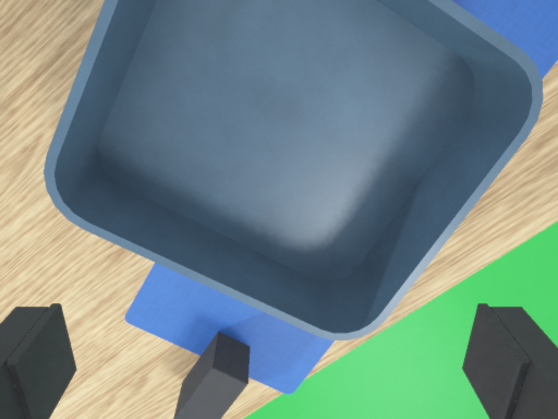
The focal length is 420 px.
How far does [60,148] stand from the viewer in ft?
0.898

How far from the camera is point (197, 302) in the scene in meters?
0.416

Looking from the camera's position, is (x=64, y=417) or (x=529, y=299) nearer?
(x=64, y=417)

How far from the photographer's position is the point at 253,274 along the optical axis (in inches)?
13.86

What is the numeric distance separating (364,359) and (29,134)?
151.5 cm

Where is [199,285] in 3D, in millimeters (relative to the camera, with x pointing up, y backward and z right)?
(-74, -409, -77)

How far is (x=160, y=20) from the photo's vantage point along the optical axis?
1.047 feet

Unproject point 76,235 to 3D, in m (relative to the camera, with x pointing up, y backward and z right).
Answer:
(-0.024, -0.386, -0.187)

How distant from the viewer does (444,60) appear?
336 millimetres

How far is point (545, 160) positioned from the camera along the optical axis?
37.3 cm

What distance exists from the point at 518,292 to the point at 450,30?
1515mm

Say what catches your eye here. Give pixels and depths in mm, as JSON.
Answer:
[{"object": "bin", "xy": [290, 144], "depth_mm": 357}, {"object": "box", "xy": [215, 380], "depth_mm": 385}]

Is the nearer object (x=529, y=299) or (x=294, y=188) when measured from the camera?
(x=294, y=188)

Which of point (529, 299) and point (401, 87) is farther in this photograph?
point (529, 299)

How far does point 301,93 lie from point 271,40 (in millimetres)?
46

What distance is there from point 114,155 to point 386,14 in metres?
0.248

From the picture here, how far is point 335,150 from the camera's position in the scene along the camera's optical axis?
14.18 inches

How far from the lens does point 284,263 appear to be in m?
0.399
